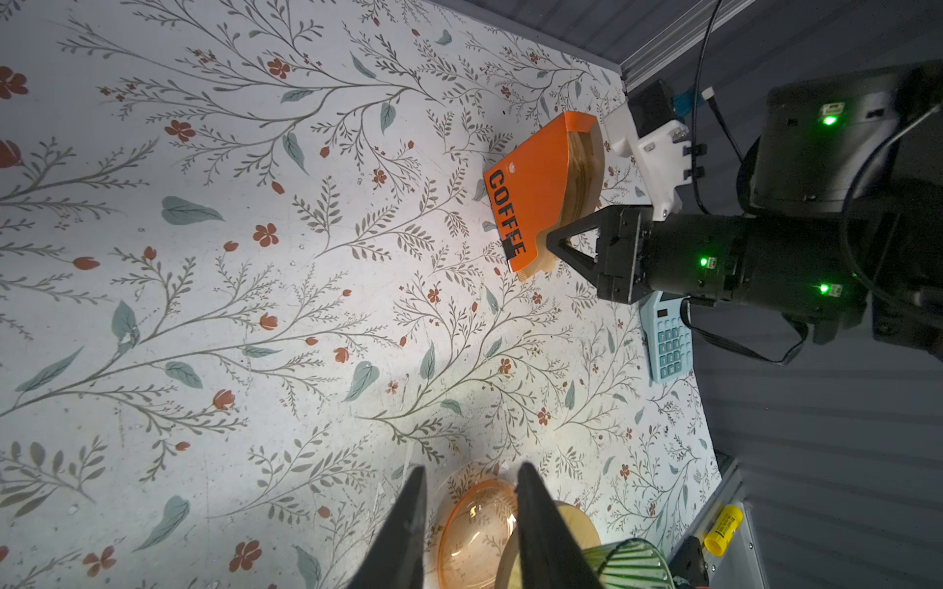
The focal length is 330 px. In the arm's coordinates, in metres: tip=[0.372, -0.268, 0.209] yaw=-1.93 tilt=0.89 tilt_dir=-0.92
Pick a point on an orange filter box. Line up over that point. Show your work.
Orange filter box: at (533, 188)
Spot straight below the gripper: (326, 425)
Gap right in the image: about 0.156 m
Gap up in the image: about 0.201 m
Image right, in the arm's axes = (cos(yaw), sin(yaw)) = (cos(-1.93), sin(-1.93)) = (-0.352, -0.936)
Image up, in the arm's axes = (-sin(yaw), cos(yaw)) = (0.936, -0.352)
Move = gap right * image right + gap up * image up = 0.156 * (-0.352, -0.936) + 0.201 * (0.936, -0.352) = (0.133, -0.217) m
New position = tip + move = (0.372, -0.268) + (0.133, -0.217) = (0.505, -0.485) m
Length of the move = sqrt(0.133^2 + (-0.217)^2) = 0.255 m
Lined up already (within 0.02 m)? 0.255 >= 0.02, so no
